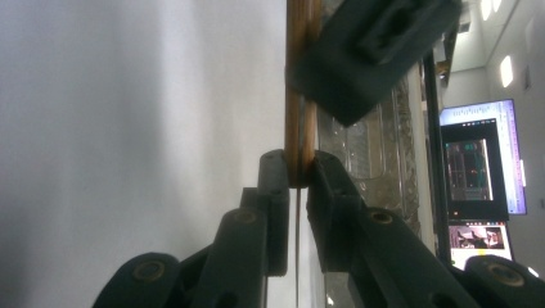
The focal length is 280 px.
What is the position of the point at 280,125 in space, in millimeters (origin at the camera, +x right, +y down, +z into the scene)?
(7, -22, 216)

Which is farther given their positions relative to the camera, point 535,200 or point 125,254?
point 535,200

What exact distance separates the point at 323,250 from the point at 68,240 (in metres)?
0.076

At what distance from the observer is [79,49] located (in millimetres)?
91

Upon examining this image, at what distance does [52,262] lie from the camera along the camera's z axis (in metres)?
0.080

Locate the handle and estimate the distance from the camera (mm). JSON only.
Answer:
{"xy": [293, 121], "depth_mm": 85}

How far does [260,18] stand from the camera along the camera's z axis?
7.94 inches

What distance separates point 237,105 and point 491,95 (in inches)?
156.02

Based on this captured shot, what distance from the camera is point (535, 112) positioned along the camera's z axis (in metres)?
2.791

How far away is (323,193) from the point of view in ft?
0.260

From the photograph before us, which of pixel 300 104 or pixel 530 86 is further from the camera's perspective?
pixel 530 86

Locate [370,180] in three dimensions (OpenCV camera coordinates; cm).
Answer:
(8.6, 2.3, 24.4)

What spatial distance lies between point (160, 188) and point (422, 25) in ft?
0.343

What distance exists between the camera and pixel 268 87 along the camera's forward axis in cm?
20.3

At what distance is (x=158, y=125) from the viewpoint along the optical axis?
4.58 inches

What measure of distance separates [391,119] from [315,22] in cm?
19.0

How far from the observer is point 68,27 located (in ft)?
0.292

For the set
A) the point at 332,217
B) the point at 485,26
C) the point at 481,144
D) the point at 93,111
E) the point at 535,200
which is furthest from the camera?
the point at 485,26
